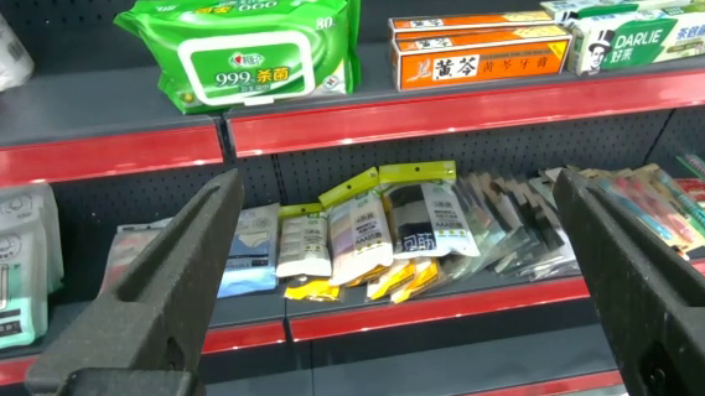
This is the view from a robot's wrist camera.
real distance the spot at pixel (424,147) to the spot at pixel (321,374):
588mm
the spot at pixel (600,381) z distance from camera:
946mm
the spot at pixel (424,147) distance from lens:
839mm
camera depth of the spot at pixel (321,374):
979mm
